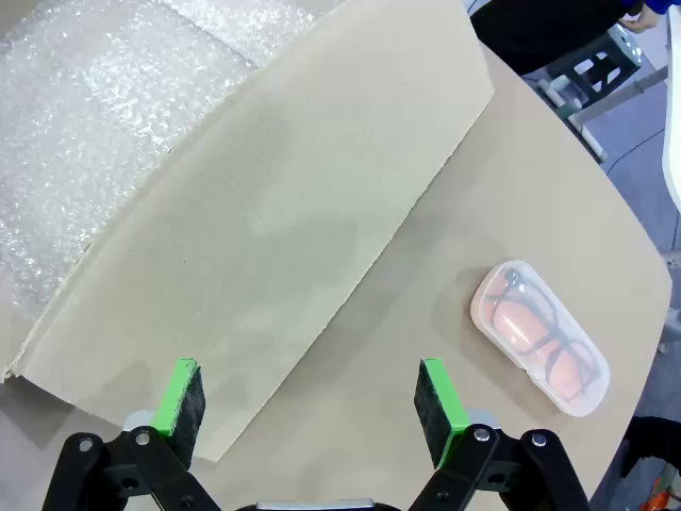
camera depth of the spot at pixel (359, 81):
7.2 in
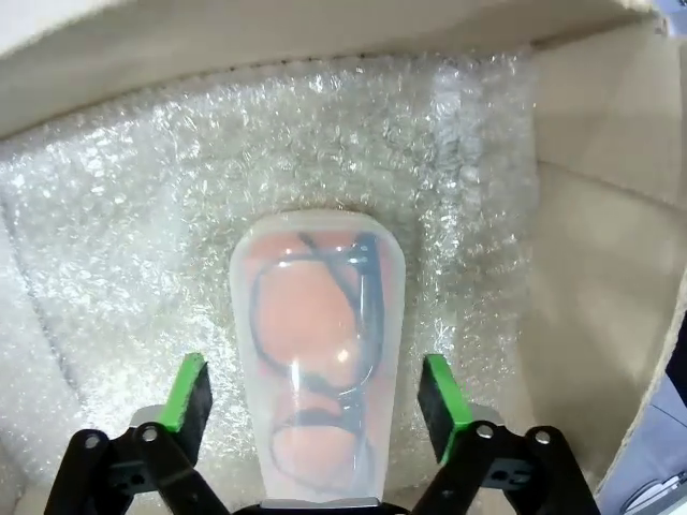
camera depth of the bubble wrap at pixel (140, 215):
5.4 in
